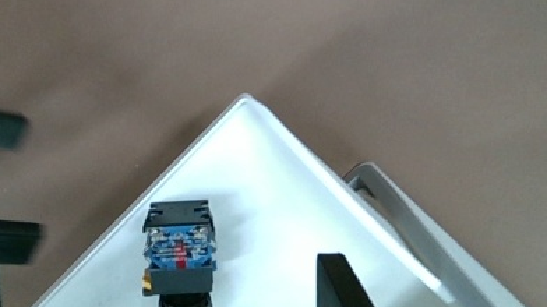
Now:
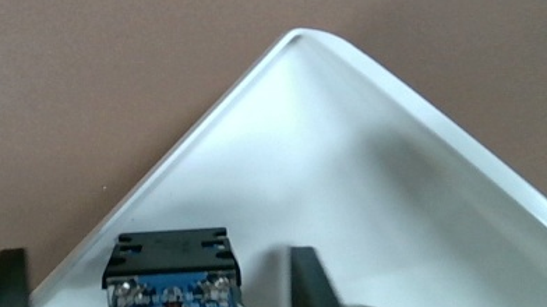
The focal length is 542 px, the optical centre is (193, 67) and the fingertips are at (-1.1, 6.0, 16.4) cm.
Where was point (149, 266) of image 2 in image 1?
[166, 222]
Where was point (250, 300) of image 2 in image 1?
[220, 238]
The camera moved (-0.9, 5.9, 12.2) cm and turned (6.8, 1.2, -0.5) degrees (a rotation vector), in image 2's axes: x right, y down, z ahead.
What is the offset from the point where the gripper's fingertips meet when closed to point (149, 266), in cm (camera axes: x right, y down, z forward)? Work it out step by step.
Match in image 1: (166, 222)
Lens distortion: small, but the point shifts too little to triangulate reliably
Depth by eye ≈ 13.8 cm
Right of the camera = (x - centre x) · depth / focal length = (149 - 193) · 13.8 / 542 = -1.1 cm
Down from the camera = (y - centre y) · depth / focal length = (266 - 67) · 13.8 / 542 = 5.1 cm
From the fingertips = (right, down, depth) - fingertips = (-1.1, 5.1, 13.8) - (-1.1, 6.0, 16.4) = (0.0, -0.9, -2.6) cm
Between the fingers? maybe
